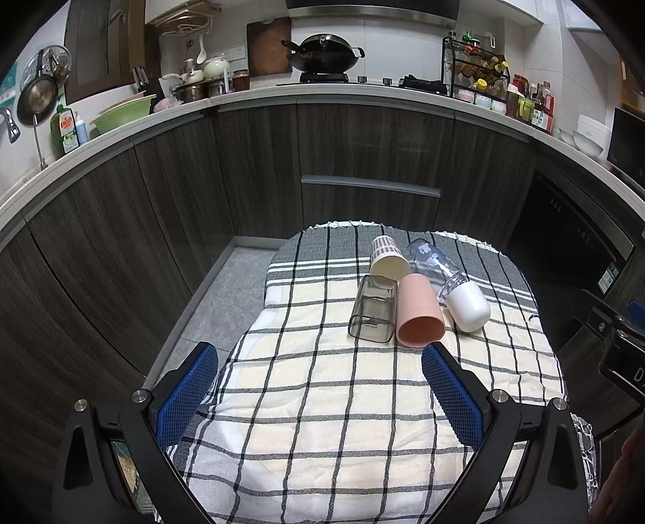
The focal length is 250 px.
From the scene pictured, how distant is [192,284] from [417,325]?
3.008ft

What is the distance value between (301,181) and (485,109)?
0.820 metres

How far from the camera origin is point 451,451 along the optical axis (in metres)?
0.226

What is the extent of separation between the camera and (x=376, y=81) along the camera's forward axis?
1005 mm

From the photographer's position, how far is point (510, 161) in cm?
70.9

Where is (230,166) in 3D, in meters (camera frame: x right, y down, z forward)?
(-0.404, -0.488, 0.997)

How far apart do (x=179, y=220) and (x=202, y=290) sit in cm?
36.5

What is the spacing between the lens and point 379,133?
2.630 ft

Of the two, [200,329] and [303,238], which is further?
[200,329]

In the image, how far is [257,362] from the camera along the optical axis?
13.44 inches

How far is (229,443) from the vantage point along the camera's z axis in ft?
0.817

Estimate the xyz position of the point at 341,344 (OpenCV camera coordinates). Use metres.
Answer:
(0.033, 0.107, 0.365)

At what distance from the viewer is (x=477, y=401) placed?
6.2 cm

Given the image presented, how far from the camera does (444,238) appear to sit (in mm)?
561

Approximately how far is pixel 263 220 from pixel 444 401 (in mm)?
1188

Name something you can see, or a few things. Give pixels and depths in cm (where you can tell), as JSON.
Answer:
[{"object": "white-capped clear bottle", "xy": [448, 274]}, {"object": "smoky clear square cup", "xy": [373, 308]}, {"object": "cream patterned cup", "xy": [387, 259], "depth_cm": 41.3}, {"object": "pink cup", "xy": [419, 312], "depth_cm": 32.3}, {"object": "checked cloth", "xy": [323, 403], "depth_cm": 29.6}]

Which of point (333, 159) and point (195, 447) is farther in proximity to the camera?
point (333, 159)

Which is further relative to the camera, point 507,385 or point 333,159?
point 333,159
